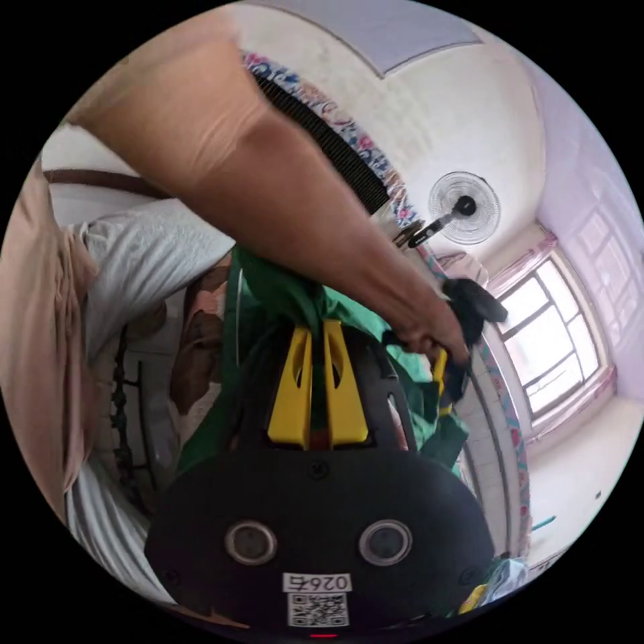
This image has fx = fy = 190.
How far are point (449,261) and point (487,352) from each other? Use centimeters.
About 184.6 cm
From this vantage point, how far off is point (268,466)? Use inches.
About 1.8 in
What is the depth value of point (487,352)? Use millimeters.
About 1307 mm
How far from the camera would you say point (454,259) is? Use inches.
About 98.7 in
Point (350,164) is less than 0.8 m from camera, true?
No
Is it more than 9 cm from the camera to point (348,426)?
No
